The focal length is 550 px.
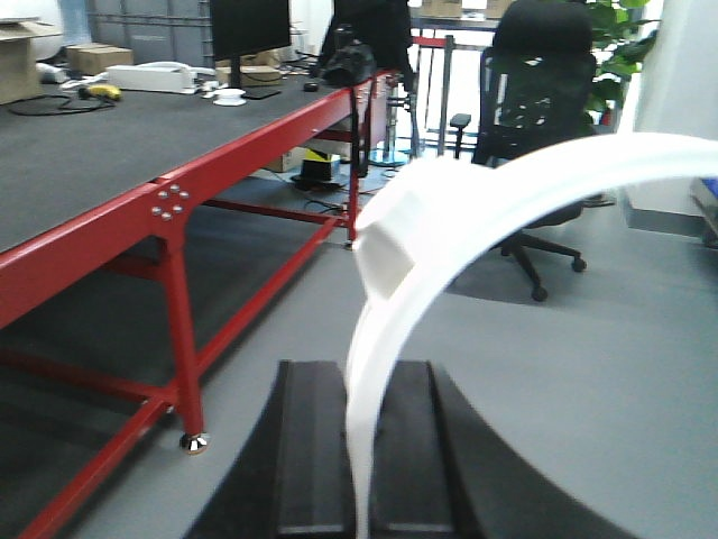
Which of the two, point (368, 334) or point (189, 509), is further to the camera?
point (189, 509)

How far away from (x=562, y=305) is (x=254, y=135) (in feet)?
4.335

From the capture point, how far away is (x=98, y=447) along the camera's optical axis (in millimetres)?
1484

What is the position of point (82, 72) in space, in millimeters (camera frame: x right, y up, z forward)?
(-1094, 717, 2228)

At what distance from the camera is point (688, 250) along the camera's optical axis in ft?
8.293

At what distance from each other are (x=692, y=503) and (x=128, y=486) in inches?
54.36

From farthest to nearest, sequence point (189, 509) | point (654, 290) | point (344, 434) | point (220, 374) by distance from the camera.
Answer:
point (654, 290) → point (220, 374) → point (189, 509) → point (344, 434)

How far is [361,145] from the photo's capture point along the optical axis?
2.311 m

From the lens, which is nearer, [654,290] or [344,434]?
[344,434]

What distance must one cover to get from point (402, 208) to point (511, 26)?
240.0cm

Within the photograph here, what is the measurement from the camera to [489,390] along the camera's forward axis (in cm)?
170.7

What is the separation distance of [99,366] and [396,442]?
189.5 cm

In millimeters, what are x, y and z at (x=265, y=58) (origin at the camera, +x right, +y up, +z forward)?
(-381, 796, 2292)

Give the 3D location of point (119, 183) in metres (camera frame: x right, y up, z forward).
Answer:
(-0.509, 0.148, 1.194)

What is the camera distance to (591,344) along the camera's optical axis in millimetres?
1918

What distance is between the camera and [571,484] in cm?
140.0

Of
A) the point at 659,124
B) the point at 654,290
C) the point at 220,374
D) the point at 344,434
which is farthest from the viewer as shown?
the point at 659,124

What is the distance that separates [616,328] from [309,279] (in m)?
1.166

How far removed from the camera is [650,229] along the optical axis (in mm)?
2704

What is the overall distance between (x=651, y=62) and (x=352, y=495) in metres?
3.247

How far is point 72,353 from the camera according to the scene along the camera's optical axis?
5.983 feet

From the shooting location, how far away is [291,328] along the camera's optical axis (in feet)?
6.453
